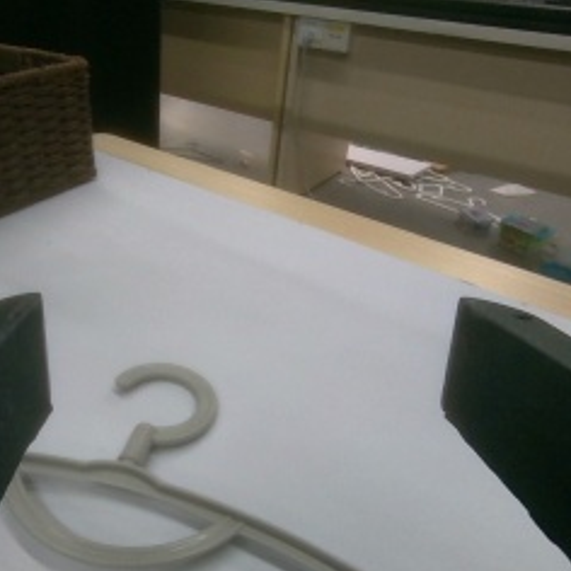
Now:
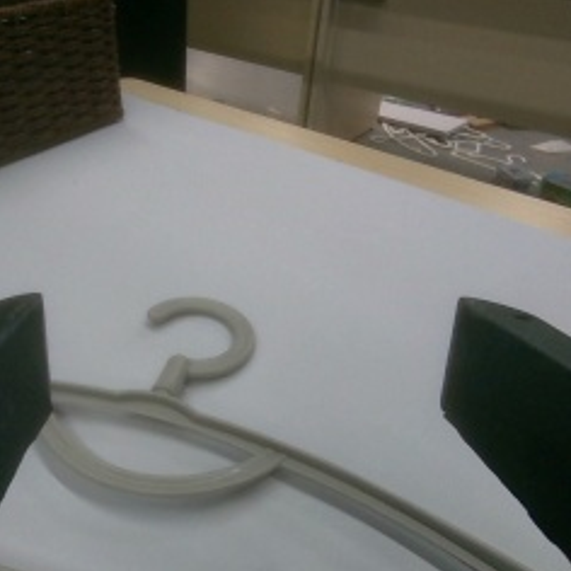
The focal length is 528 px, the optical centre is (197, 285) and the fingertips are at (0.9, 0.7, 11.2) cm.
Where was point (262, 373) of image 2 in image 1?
[225, 439]
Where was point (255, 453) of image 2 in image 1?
[215, 521]
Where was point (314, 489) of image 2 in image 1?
[271, 556]
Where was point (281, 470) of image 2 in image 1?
[240, 538]
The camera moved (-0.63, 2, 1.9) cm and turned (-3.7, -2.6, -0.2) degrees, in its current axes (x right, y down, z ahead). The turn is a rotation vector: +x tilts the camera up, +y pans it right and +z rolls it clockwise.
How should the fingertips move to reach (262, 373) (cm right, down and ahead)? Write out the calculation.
In image 1: (225, 439)
Lens distortion: small
With the camera's turn undone = (225, 439) rotated by (3.7, 2.6, 0.2) degrees = (248, 403)
Parallax in y = 403 - 373 = 30 px
Pixels from centre = 403 - 285 = 118 px
Depth = (focal length * move down - pixels from centre * move ahead) / parallax = (528 * 2 - 118 * 1.9) / 30 = (1056 - 224.2) / 30 = 831.8 / 30 = 27.7 cm
Right of the camera = (x - centre x) * depth / focal length = (262 - 197) * 27.7 / 528 = 3.4 cm
Down from the camera = (y - centre y) * depth / focal length = (373 - 285) * 27.7 / 528 = 4.6 cm
Offset = (right, down, depth) - fingertips = (3.4, 4.6, 27.7) - (0.9, 0.7, 11.2) = (2.5, 3.9, 16.5) cm
Between the fingers? no
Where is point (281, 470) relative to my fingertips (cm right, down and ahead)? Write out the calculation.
In image 1: (240, 538)
Lens distortion: small
With the camera's turn undone = (240, 538) rotated by (3.7, 2.6, 0.2) degrees = (262, 499)
Parallax in y = 499 - 470 = 29 px
Pixels from centre = 499 - 285 = 214 px
Depth = (focal length * move down - pixels from centre * move ahead) / parallax = (528 * 2 - 214 * 1.9) / 29 = (1056 - 406.6) / 29 = 649.4 / 29 = 22.4 cm
Right of the camera = (x - centre x) * depth / focal length = (281 - 197) * 22.4 / 528 = 3.6 cm
Down from the camera = (y - centre y) * depth / focal length = (470 - 285) * 22.4 / 528 = 7.8 cm
Offset = (right, down, depth) - fingertips = (3.6, 7.8, 22.4) - (0.9, 0.7, 11.2) = (2.7, 7.1, 11.2) cm
Between the fingers? no
